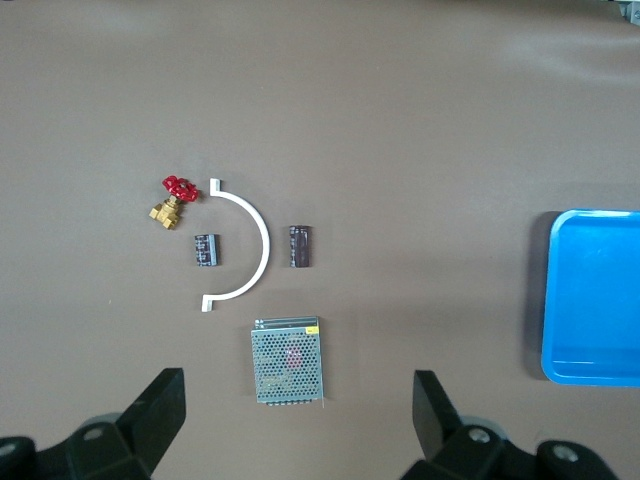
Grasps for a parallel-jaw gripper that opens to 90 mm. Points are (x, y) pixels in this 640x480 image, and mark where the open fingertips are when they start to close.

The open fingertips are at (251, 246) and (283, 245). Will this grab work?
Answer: Yes

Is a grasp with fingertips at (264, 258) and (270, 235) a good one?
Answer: No

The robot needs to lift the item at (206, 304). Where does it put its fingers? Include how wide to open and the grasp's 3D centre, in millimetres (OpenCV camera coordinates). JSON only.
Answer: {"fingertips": [[257, 249], [277, 250]], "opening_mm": 30, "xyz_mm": [-84, 9, 588]}

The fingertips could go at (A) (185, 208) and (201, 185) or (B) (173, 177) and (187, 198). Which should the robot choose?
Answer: A

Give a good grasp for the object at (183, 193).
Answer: [[176, 202], [191, 177]]

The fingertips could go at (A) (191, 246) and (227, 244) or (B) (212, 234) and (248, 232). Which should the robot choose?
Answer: A

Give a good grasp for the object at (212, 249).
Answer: [[193, 250], [225, 249]]

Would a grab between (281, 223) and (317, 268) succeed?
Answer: Yes

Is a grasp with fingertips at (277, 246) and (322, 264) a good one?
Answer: Yes

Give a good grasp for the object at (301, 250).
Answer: [[285, 246], [315, 245]]

